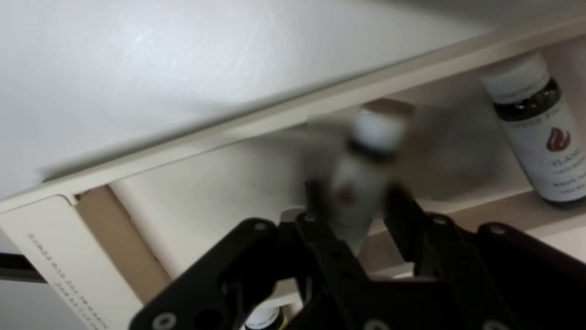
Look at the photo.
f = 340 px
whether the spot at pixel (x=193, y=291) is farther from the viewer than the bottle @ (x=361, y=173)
no
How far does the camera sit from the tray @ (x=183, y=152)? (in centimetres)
13.7 centimetres
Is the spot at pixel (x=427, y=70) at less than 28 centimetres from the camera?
yes
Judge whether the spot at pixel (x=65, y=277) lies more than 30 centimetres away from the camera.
no
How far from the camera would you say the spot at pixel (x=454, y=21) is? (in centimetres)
14.2 centimetres
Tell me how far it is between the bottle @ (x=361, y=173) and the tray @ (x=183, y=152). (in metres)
0.073 metres
